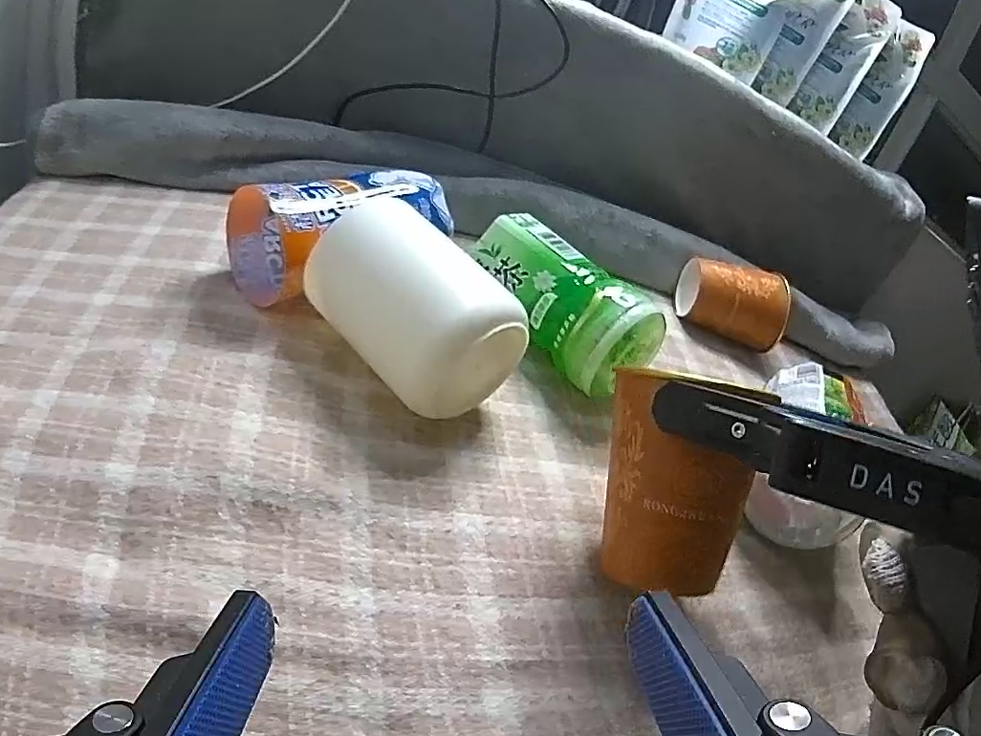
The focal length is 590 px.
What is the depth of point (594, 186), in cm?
44.6
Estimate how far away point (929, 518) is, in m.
0.109
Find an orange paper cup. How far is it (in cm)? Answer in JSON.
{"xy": [678, 495], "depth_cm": 20.0}
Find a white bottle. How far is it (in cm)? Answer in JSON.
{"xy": [396, 289], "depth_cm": 24.6}
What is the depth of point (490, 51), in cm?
35.8
